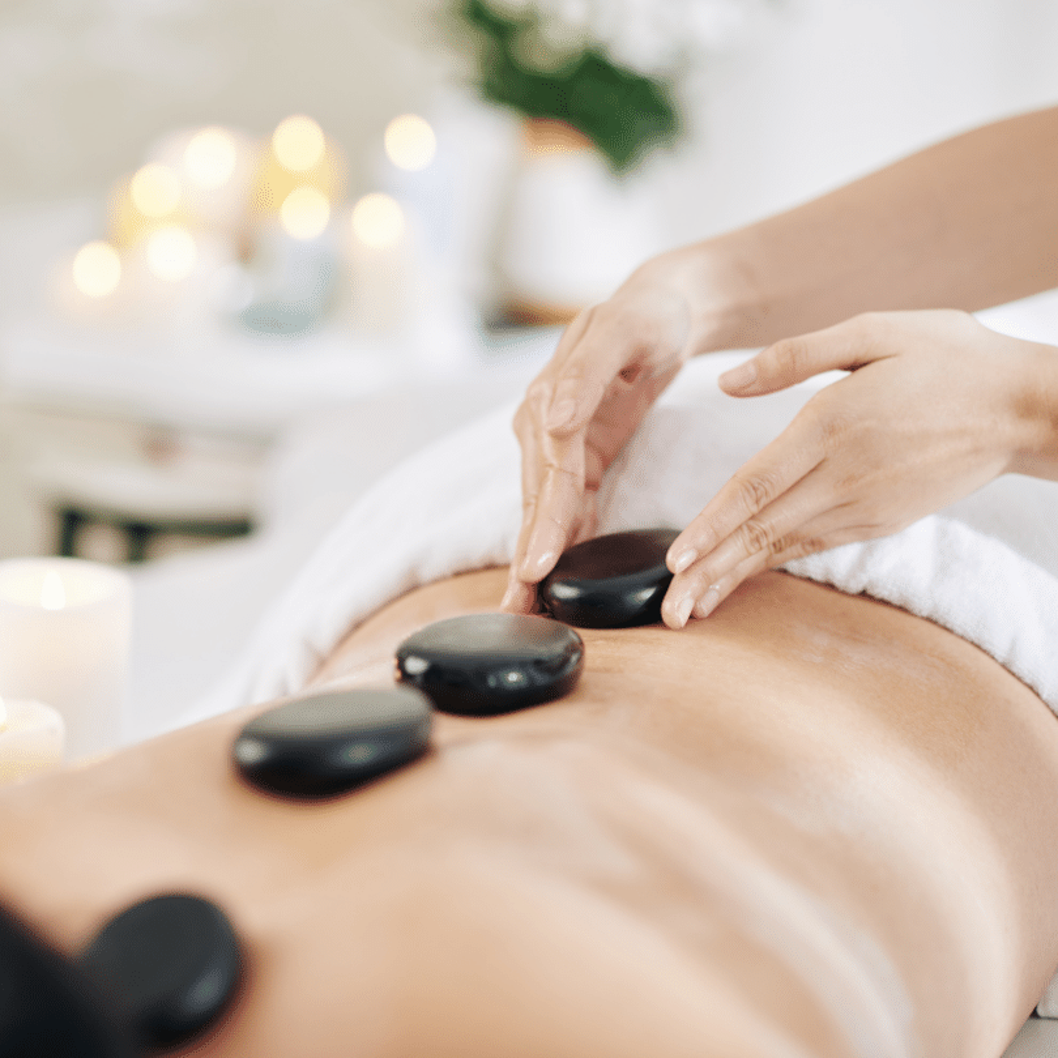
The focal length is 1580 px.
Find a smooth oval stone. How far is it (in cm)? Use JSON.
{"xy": [332, 739], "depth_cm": 57.0}
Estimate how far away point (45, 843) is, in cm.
55.1
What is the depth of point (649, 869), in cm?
54.7
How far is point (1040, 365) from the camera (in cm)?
77.1
